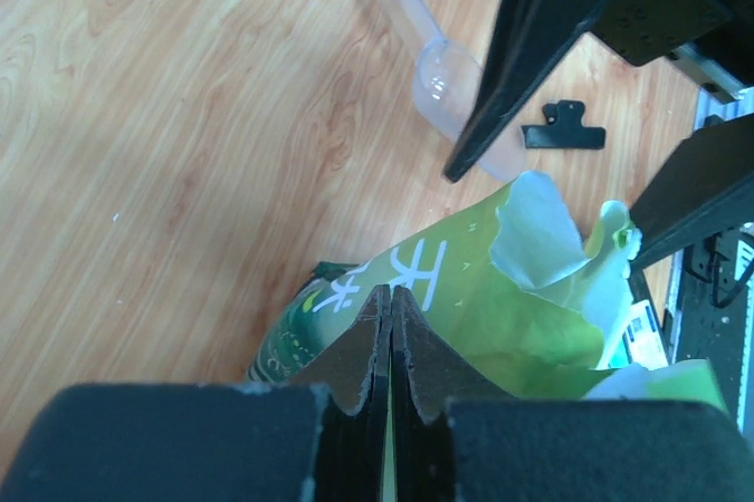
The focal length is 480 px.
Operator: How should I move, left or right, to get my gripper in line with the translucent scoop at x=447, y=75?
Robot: right
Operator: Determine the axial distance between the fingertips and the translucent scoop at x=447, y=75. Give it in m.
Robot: 0.27
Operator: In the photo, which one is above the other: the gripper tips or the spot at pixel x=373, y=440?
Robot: the gripper tips
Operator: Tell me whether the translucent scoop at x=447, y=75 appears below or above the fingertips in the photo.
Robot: above
